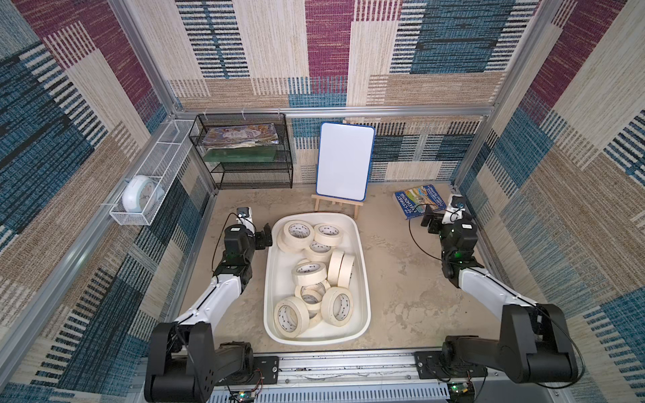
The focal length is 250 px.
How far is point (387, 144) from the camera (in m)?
1.123
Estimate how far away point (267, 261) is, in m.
0.881
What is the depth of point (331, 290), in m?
0.824
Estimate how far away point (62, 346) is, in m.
0.546
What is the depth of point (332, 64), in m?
0.854
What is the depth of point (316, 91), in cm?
92.8
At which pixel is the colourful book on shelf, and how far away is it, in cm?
(248, 134), 87.8 cm
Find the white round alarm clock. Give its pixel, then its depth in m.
(139, 194), 0.631 m
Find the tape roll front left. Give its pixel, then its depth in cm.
(292, 313), 75.8 cm
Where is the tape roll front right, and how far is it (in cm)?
(338, 303), 85.8 cm
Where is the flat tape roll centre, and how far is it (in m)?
(313, 272), 0.817 m
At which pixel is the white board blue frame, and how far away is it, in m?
(346, 151), 0.979 m
